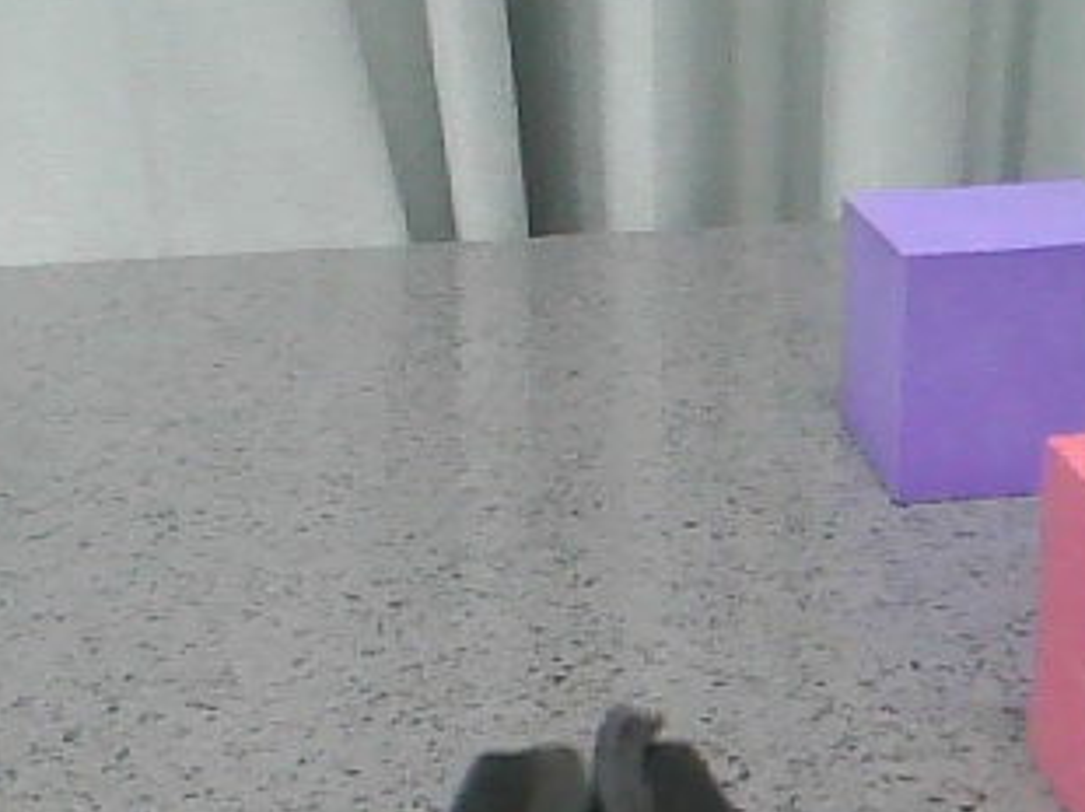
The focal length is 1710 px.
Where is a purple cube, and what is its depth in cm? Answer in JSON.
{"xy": [1009, 302], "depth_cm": 38.0}
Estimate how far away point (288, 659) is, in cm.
33.9
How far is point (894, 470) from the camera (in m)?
0.395
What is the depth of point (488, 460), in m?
0.436
